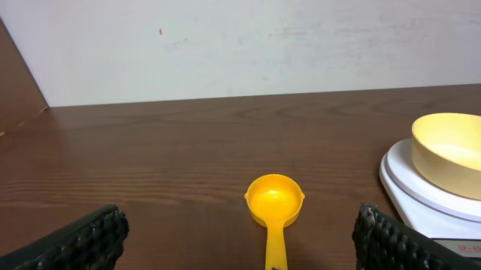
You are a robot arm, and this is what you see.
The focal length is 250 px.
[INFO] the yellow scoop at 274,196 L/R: Right.
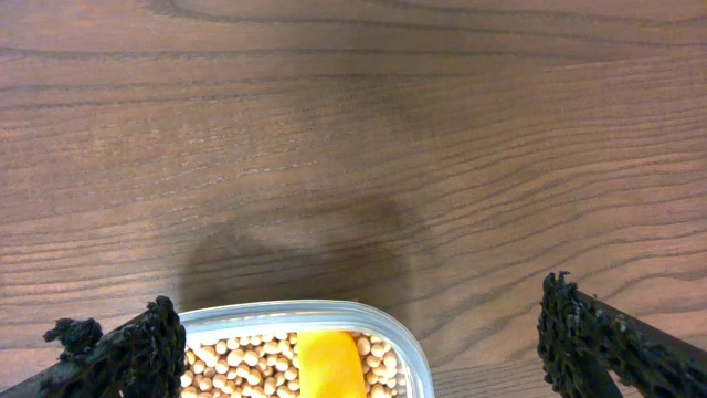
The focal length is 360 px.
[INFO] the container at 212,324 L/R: Left.
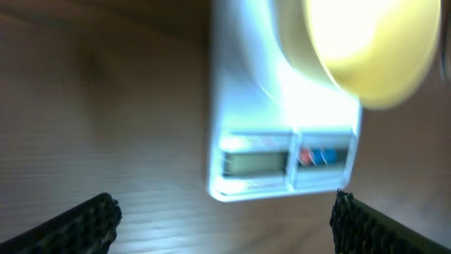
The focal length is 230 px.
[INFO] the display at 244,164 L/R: Right.
